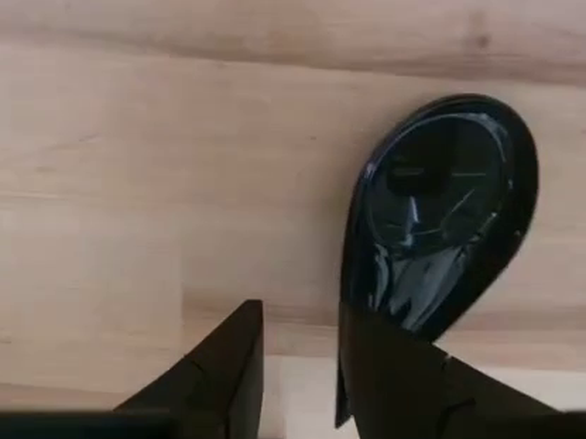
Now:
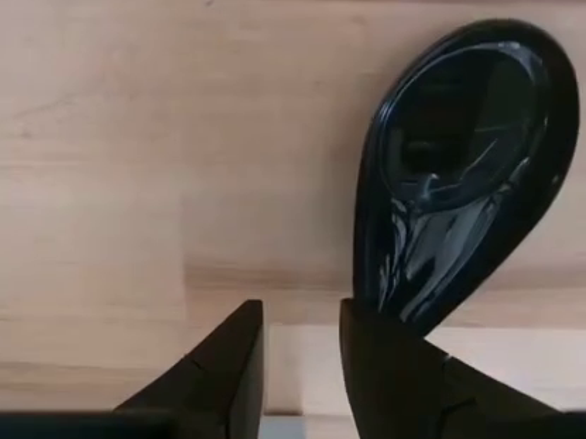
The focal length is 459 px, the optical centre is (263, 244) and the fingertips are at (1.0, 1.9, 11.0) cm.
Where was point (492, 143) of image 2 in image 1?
[463, 198]
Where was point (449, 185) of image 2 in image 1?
[430, 230]
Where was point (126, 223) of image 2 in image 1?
[129, 255]
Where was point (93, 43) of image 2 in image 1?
[115, 93]
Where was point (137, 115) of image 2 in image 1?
[148, 157]
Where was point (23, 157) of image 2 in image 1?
[38, 189]
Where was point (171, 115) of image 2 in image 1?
[179, 159]
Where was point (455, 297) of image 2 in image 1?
[434, 331]
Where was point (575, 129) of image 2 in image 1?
[535, 190]
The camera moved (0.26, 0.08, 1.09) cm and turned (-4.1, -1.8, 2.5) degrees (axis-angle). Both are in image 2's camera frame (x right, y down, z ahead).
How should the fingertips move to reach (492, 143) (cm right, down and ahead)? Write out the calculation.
Same point in image 1: (463, 198)
Lens distortion: small
Corrected for the turn = (463, 198) rotated by (4.1, 1.8, -2.5) degrees = (480, 154)
Disparity in x = 480 − 492 = -12 px
Pixels from centre = 480 − 263 = 217 px
Depth = (focal length × move right − pixels from centre × move ahead) ÷ disparity = (459 × 0.26 − 217 × 1.09) ÷ (-12) = (119.34 − 236.53) ÷ (-12) = -117.19 ÷ (-12) = 9.8 cm
Right of the camera = (x − centre x) × depth ÷ focal length = (492 − 263) × 9.8 ÷ 459 = 4.9 cm
Down from the camera = (y − centre y) × depth ÷ focal length = (143 − 244) × 9.8 ÷ 459 = -2.2 cm
Offset = (right, down, depth) − fingertips = (4.9, -2.2, 9.8) − (1.0, 1.9, 11.0) = (3.9, -4.1, -1.2) cm
Would closing now pinch that exact spot? no
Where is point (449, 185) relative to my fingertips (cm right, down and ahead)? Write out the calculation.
Same point in image 1: (430, 230)
Lens distortion: small
Corrected for the turn = (430, 230) rotated by (4.1, 1.8, -2.5) degrees = (446, 189)
Disparity in y = 189 − 185 = 4 px, too small to triangulate
Estimated depth ≈ 10.7 cm
Right of the camera = (x − centre x) × depth ÷ focal length = (449 − 263) × 10.7 ÷ 459 = 4.3 cm
Down from the camera = (y − centre y) × depth ÷ focal length = (185 − 244) × 10.7 ÷ 459 = -1.4 cm
Offset = (right, down, depth) − fingertips = (4.3, -1.4, 10.7) − (1.0, 1.9, 11.0) = (3.3, -3.3, -0.3) cm
Would closing now pinch that exact spot? no
